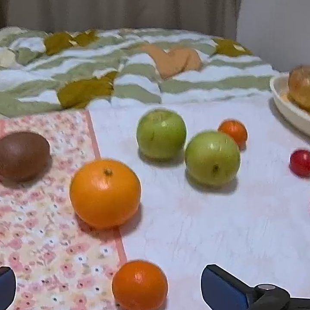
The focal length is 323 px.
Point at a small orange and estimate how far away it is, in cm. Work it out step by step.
Location: (139, 286)
Endpoints: (112, 289), (167, 289)
Size in pixels = 167 - 112 = 55 px
True size ≈ 3.7 cm
Depth = focal length * true size / size in pixels = 323 * 3.7 / 55 = 21.7 cm
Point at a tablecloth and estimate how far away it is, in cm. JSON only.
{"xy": [240, 225], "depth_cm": 26.8}
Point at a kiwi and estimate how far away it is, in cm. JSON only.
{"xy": [20, 156], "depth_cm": 29.3}
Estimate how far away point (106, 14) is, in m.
1.332
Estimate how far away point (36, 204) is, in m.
0.288
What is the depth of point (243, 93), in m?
0.834
